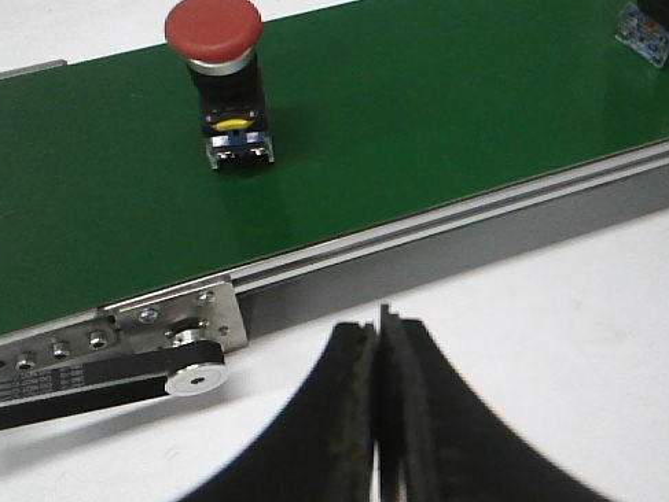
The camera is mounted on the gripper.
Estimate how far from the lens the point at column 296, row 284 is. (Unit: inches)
It's roughly 14.4 in from the lens.
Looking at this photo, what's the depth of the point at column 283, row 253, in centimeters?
29.6 cm.
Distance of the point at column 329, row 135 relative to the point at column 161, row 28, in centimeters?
Approximately 21.4 cm.
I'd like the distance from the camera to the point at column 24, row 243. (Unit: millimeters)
304 mm or so.
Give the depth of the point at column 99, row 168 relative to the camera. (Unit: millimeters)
Roughly 324 mm from the viewpoint.
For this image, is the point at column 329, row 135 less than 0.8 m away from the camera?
yes
